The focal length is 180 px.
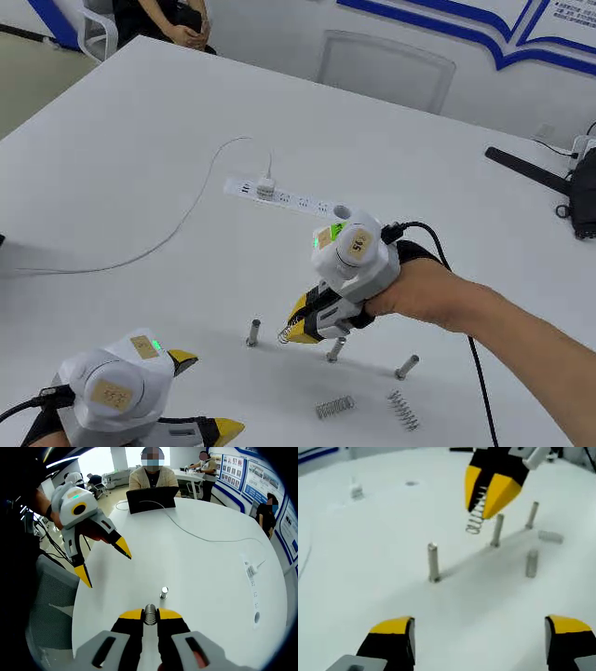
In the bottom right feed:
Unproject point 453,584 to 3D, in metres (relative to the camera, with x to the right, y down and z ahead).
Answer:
(0.008, 0.034, 0.235)

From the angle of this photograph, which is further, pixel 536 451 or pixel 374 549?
pixel 374 549

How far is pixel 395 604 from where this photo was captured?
210 mm

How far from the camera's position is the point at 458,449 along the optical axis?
2.933 feet

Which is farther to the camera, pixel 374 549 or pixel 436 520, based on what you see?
pixel 436 520

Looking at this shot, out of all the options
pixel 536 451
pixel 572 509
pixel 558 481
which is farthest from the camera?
pixel 558 481

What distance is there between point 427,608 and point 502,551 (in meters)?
0.16

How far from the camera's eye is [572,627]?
75 mm

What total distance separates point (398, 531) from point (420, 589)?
0.14 m

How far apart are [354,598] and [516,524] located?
32.2 cm

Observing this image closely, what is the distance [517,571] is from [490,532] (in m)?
0.10

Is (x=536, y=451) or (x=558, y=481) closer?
(x=536, y=451)

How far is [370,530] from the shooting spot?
1.036ft

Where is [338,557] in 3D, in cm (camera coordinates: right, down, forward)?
(-18.3, 0.4, 26.1)

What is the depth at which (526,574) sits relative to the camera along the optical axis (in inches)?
9.61

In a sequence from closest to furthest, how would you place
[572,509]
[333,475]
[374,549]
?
[374,549] < [572,509] < [333,475]

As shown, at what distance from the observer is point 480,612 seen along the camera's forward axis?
0.20m

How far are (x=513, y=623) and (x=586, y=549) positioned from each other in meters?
0.25

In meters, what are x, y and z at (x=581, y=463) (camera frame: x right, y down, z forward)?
(2.100, -1.484, 1.928)

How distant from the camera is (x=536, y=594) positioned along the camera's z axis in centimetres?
21.9

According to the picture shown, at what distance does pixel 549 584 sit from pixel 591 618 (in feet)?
0.28

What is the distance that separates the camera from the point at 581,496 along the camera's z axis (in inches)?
20.23

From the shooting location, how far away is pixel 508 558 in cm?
27.1
